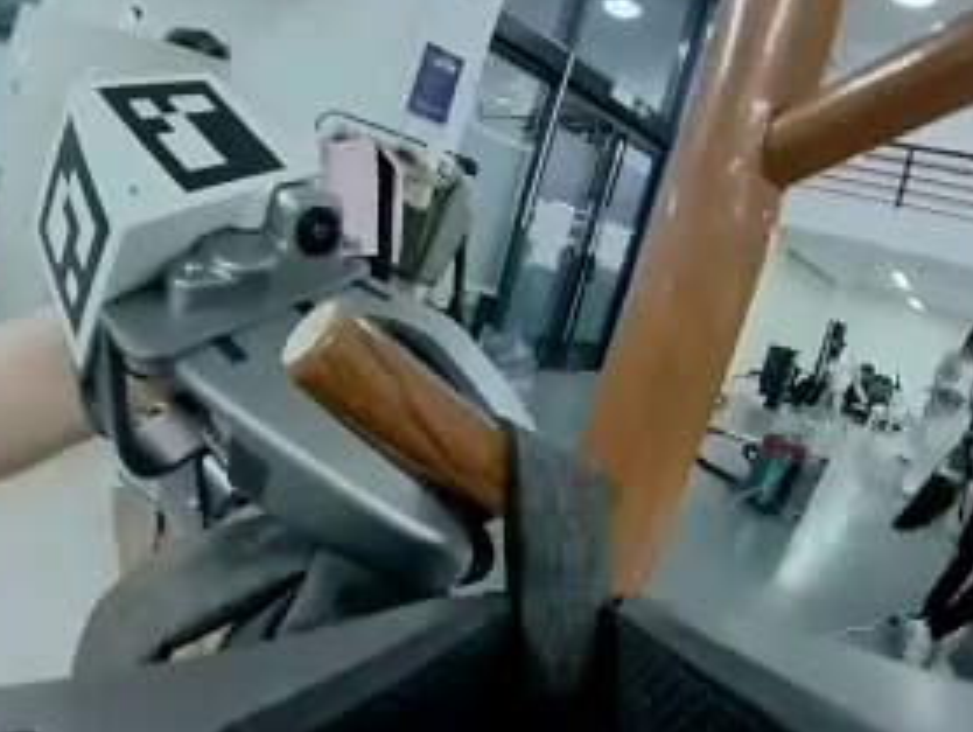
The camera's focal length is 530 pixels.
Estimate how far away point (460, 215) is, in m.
3.057
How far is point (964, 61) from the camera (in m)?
0.082
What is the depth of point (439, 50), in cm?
295.6
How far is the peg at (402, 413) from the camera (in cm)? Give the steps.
Physical span ≈ 1.7 cm
Opposite edges: (376, 447), (433, 376)
Span in pixels = √((433 - 376)² + (447 - 376)²) = 91 px
Depth = focal length × physical span / span in pixels = 530 × 1.7 / 91 = 9.9 cm
